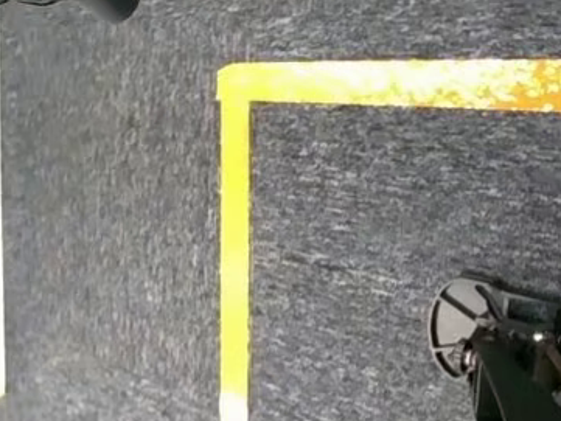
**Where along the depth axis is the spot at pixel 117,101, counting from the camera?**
About 88.2 centimeters

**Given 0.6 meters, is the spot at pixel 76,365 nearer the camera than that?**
Nope

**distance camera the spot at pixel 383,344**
About 73.9 centimeters

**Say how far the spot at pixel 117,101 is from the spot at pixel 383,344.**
About 46.1 centimeters

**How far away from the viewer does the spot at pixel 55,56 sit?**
About 93.3 centimeters

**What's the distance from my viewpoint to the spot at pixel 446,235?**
About 68.2 centimeters

